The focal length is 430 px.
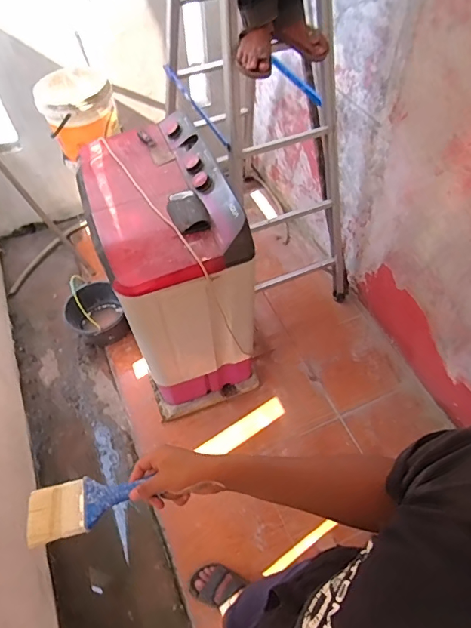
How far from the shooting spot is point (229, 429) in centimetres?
176.5

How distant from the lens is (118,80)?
206.2cm

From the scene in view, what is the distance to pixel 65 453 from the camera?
5.463ft

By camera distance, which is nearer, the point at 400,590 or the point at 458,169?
the point at 400,590

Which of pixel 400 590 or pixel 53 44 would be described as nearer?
pixel 400 590

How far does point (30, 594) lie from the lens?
48.65 inches

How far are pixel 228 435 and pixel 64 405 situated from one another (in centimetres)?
69.3

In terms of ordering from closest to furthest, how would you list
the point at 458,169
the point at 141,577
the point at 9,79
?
the point at 458,169 → the point at 141,577 → the point at 9,79

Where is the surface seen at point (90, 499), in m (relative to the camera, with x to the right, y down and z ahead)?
(-0.206, 0.265, 0.612)

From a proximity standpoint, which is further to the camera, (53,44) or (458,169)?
(53,44)

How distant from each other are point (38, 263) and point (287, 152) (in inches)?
55.57

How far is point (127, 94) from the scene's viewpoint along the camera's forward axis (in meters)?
2.104

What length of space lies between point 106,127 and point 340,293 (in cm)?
127.0

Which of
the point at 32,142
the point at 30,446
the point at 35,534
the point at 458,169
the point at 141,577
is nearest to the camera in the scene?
the point at 35,534

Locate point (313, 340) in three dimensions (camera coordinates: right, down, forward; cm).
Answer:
(38.0, 13.0, 208.6)

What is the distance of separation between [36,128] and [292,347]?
1605 millimetres

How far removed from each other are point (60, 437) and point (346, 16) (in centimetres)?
183.9

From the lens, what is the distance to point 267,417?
177.1 cm

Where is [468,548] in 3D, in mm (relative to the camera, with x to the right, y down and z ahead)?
(125, 126, 231)

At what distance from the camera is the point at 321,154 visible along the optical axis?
1721mm

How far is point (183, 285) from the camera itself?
3.841 feet

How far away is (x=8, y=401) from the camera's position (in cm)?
163.6

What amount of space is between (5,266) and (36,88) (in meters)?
0.896
